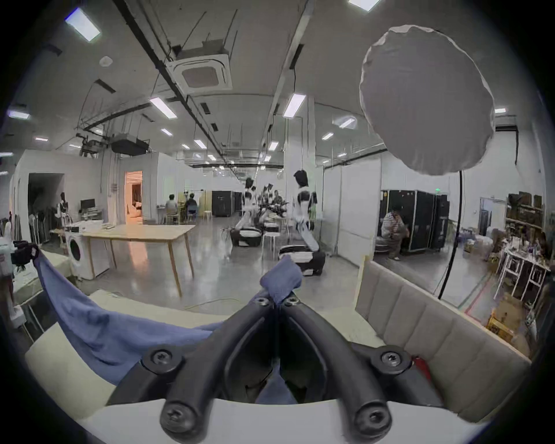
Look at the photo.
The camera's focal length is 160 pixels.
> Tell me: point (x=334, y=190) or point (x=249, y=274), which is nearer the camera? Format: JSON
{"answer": "point (x=249, y=274)"}
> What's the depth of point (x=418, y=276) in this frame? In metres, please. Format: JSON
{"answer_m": 2.04}
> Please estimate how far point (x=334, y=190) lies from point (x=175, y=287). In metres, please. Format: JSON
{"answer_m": 3.35}
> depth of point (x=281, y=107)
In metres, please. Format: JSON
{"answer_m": 5.74}
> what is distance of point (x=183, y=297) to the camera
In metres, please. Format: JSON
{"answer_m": 1.65}
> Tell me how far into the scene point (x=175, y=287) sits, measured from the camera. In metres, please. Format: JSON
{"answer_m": 1.82}
